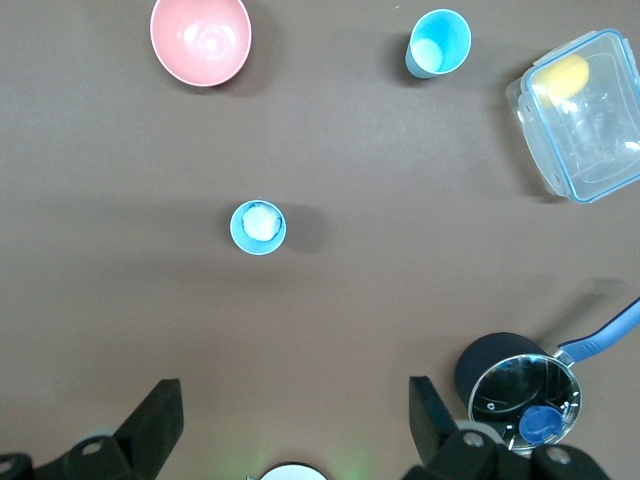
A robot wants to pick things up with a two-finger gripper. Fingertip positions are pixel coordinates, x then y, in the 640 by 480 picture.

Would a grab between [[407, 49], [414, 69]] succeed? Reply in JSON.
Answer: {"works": false, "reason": "too_narrow"}

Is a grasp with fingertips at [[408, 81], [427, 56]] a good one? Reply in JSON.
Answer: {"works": true}

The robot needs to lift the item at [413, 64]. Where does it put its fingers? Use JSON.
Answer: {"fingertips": [[411, 77], [424, 60]]}

